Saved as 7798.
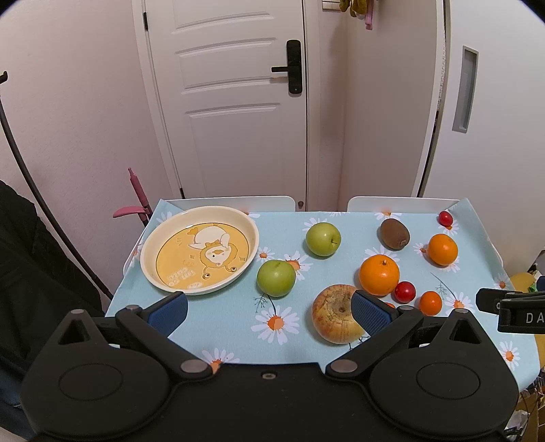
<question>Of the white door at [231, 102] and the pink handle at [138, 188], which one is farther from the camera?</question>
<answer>the white door</answer>
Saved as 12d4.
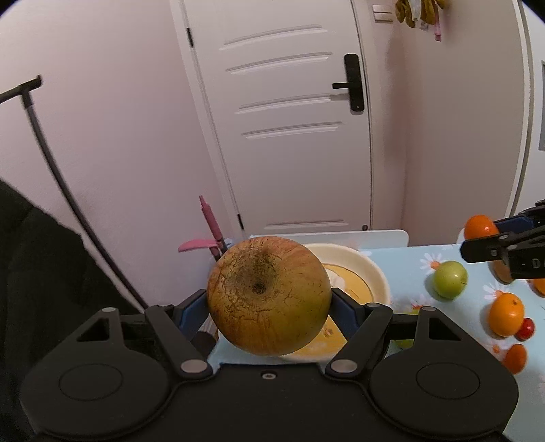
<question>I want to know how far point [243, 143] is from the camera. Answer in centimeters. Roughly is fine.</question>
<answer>121 centimeters</answer>
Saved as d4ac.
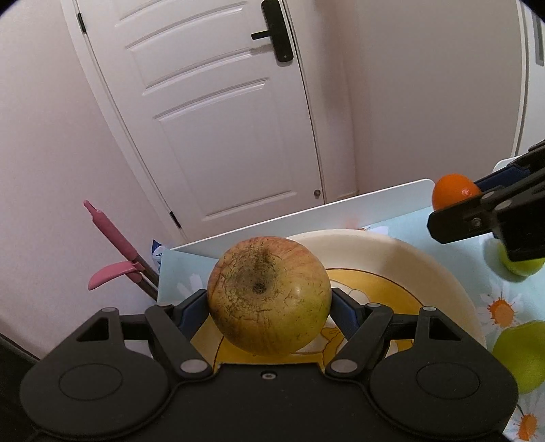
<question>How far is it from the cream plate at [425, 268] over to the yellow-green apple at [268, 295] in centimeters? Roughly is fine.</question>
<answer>12 centimeters</answer>
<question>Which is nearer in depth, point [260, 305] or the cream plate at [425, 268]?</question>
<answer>point [260, 305]</answer>
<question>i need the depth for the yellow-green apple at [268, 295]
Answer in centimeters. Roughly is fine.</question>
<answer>12 centimeters</answer>
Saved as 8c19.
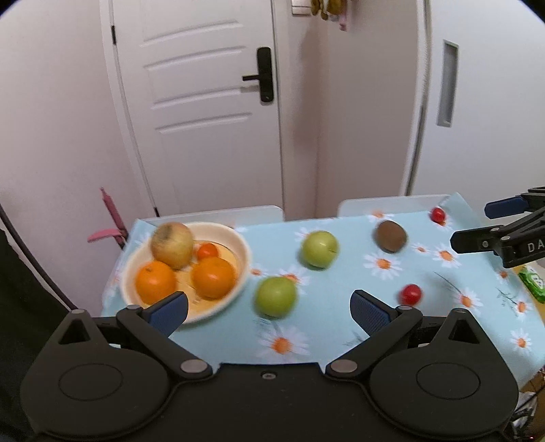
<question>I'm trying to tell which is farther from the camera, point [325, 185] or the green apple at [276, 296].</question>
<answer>point [325, 185]</answer>
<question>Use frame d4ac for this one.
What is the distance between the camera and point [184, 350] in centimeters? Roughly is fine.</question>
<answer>7 centimeters</answer>
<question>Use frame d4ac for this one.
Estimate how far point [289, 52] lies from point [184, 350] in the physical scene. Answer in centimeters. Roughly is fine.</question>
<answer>102 centimeters</answer>
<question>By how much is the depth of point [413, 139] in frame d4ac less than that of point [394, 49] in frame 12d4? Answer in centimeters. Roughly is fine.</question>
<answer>17 centimeters</answer>
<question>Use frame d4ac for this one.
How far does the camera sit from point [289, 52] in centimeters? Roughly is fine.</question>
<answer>77 centimeters</answer>
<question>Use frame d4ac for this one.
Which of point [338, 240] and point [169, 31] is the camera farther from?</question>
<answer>point [169, 31]</answer>
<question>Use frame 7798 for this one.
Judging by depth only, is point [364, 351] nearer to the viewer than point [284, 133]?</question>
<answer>yes</answer>
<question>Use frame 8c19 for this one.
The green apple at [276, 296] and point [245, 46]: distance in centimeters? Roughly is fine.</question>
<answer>111 centimeters</answer>
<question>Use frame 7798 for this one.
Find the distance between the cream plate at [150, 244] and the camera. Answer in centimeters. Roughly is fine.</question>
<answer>41 centimeters</answer>
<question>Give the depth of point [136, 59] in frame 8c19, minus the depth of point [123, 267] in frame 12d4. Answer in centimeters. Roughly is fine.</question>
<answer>18 centimeters</answer>
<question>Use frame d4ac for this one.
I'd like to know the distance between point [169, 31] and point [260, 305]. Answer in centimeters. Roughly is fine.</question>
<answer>102 centimeters</answer>
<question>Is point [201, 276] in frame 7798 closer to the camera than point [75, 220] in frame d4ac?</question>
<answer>yes</answer>
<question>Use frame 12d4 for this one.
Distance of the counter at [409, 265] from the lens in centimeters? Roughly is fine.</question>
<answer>36 centimeters</answer>
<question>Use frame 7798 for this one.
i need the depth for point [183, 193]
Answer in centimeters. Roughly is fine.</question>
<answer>150 centimeters</answer>
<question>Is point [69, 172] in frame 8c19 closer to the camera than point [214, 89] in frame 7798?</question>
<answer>yes</answer>
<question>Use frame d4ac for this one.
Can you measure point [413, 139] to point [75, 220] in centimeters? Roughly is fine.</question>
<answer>103 centimeters</answer>
